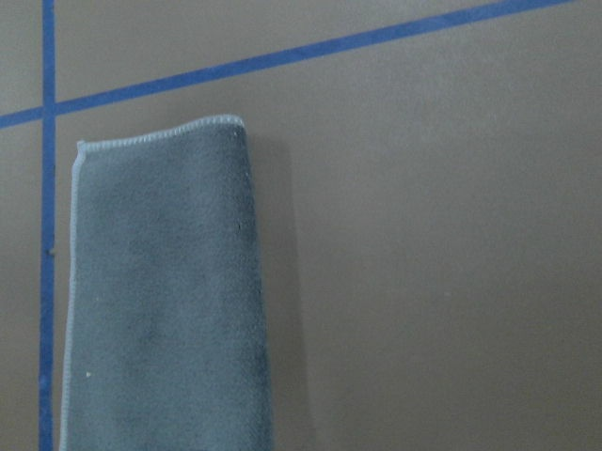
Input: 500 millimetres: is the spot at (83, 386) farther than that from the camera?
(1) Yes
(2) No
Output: 2
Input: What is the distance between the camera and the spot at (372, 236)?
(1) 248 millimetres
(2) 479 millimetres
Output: 1
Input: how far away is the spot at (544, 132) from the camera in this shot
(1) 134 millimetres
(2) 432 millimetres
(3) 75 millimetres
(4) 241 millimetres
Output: 4
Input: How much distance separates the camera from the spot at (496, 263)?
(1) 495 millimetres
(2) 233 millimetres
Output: 2
